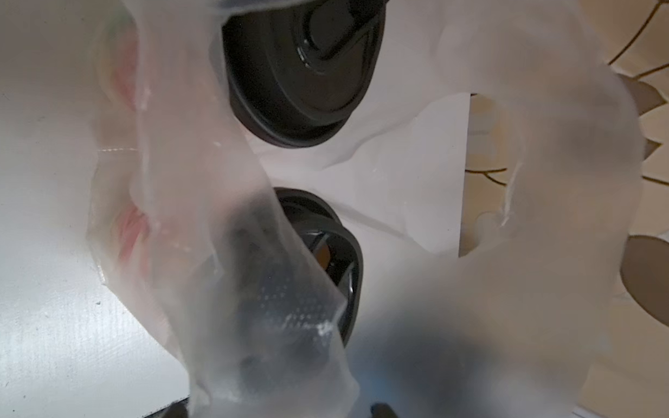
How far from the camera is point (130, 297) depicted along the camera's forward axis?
0.827ft

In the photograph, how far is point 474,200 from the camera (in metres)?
0.76

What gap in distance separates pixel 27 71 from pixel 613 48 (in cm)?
76.0

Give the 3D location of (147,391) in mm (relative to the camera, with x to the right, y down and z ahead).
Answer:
(-157, 143, 280)

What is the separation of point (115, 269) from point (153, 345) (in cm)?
7.5

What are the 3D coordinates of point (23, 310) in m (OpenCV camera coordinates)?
(-0.205, 0.063, 0.209)

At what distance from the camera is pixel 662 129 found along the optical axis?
60.6cm

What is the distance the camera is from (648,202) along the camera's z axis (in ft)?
2.04

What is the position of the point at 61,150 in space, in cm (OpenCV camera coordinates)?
(-18.3, -3.6, 21.8)

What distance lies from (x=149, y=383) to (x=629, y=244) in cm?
70.7

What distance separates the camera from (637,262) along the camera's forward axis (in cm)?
63.5

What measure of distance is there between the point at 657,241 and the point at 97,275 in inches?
29.42

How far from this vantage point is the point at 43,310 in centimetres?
21.7

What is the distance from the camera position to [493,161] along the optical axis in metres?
0.73

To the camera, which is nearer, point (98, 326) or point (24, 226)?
point (24, 226)

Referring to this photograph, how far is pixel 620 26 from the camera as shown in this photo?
2.046 feet

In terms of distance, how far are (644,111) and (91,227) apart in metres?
0.74

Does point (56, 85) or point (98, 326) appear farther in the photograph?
point (98, 326)

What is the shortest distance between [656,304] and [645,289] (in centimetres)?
2.3

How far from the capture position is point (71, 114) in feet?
0.72
